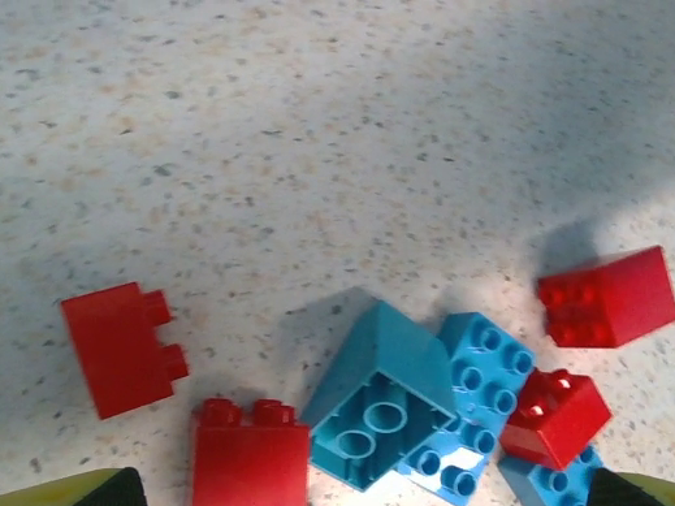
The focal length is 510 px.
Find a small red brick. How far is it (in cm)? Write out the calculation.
Position in the image: (557, 416)
Edge pixels: (539, 465), (579, 374)
Apparent size = sqrt((579 - 539)^2 + (465 - 374)^2) = 99 px
Real size: about 3.7 cm
Distance = focal length * real size / apparent size = 510 * 3.7 / 99 = 19.1 cm
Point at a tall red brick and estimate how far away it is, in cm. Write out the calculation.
Position in the image: (249, 484)
Edge pixels: (193, 483), (307, 489)
Apparent size = sqrt((307 - 193)^2 + (489 - 483)^2) = 114 px
Real size: about 3.1 cm
Distance = focal length * real size / apparent size = 510 * 3.1 / 114 = 13.9 cm
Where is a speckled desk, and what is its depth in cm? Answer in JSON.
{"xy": [334, 130], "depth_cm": 18.7}
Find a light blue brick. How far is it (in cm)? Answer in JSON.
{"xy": [380, 397], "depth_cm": 15.6}
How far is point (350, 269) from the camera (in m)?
0.19
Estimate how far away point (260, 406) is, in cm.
15.5
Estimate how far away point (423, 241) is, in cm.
19.8
